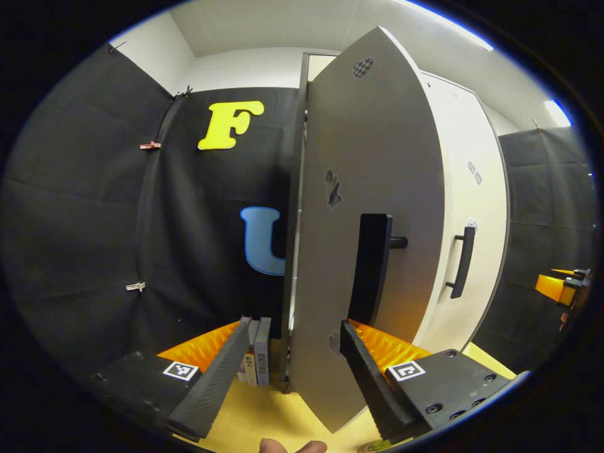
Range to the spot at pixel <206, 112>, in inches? The spot at pixel <206, 112> sits about 32 in away.
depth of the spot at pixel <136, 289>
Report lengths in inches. Looks like 25 in.
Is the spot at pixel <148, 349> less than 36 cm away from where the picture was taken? No
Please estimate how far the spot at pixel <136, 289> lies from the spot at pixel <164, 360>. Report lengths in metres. Approximately 0.91 m.
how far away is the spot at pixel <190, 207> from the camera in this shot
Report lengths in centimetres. Around 80 cm.
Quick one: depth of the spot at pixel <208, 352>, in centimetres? 9 cm.
